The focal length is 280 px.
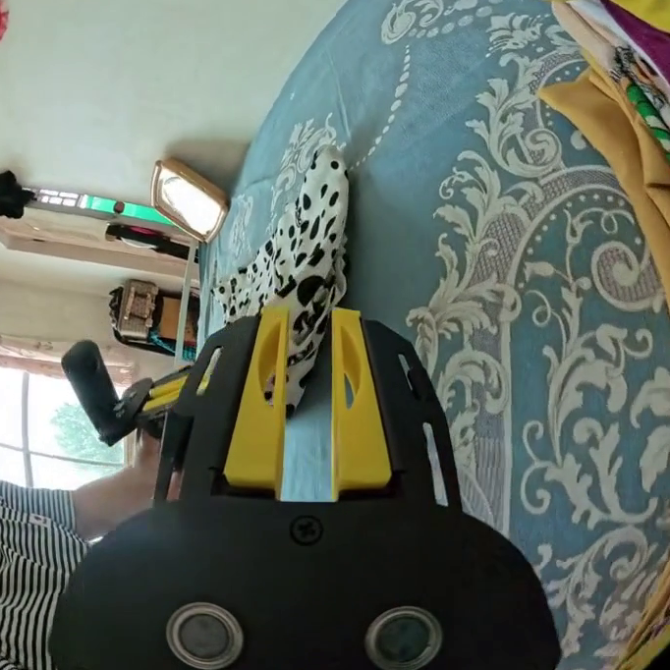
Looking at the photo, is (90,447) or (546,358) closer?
(546,358)

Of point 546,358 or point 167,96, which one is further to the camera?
point 167,96

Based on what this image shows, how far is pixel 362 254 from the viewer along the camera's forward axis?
0.978 feet

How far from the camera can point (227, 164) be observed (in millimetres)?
982

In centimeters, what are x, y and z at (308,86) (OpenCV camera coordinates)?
(-4.7, -57.2, 47.9)

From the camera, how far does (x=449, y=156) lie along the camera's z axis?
20.2cm

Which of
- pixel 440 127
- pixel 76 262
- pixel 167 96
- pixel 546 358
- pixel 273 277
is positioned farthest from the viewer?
pixel 76 262

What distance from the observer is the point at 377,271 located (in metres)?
0.274

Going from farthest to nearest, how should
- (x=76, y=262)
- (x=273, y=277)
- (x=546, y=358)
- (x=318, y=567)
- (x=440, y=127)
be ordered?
(x=76, y=262) → (x=273, y=277) → (x=440, y=127) → (x=546, y=358) → (x=318, y=567)

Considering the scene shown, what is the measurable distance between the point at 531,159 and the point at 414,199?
117 millimetres

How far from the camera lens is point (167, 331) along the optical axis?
8.303ft

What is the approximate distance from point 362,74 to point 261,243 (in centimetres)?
42.6

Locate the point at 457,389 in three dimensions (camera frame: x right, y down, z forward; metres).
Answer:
(0.089, 0.040, 0.188)

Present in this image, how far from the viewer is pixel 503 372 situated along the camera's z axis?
16.0 cm

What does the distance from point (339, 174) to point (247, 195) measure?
62.5cm

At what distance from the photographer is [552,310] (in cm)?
13.6

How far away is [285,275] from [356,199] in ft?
0.545

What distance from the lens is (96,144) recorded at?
0.708 m

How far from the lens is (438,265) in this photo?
0.213m

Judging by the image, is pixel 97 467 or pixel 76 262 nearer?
pixel 76 262

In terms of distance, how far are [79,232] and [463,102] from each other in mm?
2277

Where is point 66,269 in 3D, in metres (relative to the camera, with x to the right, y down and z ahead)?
(-2.724, -0.631, 1.907)

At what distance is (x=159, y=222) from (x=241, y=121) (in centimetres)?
86.1
